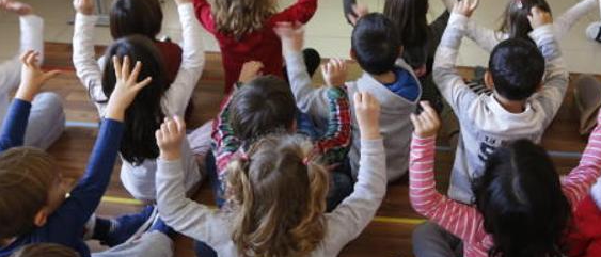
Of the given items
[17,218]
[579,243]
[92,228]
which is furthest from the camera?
[92,228]

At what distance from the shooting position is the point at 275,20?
2.66 meters

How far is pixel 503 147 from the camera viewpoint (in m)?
1.46

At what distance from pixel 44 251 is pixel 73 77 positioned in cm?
228

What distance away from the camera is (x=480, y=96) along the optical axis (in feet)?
6.78

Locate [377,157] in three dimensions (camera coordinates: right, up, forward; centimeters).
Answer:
(19, -7, 159)

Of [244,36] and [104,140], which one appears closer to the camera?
[104,140]

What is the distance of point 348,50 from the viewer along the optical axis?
144 inches

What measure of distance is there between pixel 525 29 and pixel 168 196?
1731 millimetres

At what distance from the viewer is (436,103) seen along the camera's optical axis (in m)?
2.79

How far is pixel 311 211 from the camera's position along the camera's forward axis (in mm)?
1452

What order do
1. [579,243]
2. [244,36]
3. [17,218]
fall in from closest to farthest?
[17,218] < [579,243] < [244,36]

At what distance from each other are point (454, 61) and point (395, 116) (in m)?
0.29

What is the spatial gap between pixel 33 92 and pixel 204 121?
3.89 ft

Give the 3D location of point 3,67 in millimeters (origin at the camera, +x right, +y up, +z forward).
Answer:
(-1036, 217, 2329)

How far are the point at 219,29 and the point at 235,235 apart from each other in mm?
1315

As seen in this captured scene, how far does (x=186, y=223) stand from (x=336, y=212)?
37cm

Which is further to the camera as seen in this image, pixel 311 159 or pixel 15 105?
pixel 15 105

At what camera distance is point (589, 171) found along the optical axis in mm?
1679

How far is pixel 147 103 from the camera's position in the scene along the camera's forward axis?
6.67 ft

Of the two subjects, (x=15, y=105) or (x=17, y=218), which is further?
(x=15, y=105)

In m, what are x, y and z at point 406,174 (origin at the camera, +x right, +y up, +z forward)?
(0.43, -0.18, 2.57)

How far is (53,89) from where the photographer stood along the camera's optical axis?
3232 millimetres
